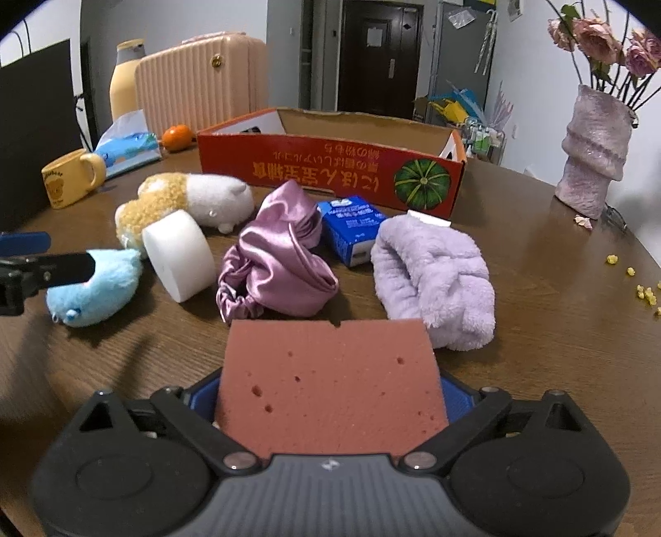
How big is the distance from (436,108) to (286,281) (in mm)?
2940

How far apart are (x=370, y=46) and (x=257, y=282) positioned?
16.170 ft

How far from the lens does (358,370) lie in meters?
0.12

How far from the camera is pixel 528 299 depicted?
0.23 meters

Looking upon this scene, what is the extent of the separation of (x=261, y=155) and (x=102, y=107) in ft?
14.48

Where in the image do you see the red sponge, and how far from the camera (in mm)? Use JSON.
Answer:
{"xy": [331, 380], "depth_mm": 119}

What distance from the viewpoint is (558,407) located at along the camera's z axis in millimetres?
70

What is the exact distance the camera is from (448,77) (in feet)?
7.09

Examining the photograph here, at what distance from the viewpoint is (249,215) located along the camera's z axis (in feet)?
0.93

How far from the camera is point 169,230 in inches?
6.84

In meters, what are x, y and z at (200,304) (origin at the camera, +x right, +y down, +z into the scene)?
(-0.094, 0.004, 0.207)

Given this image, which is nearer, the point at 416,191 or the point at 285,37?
the point at 416,191

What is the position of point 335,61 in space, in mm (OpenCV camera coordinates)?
(59, -3521, 3584)

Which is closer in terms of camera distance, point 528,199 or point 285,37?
point 528,199

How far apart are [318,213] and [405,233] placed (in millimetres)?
80

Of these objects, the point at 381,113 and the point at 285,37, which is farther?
the point at 381,113

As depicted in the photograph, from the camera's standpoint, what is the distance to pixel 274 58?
7.297ft

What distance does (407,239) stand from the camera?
0.589 feet
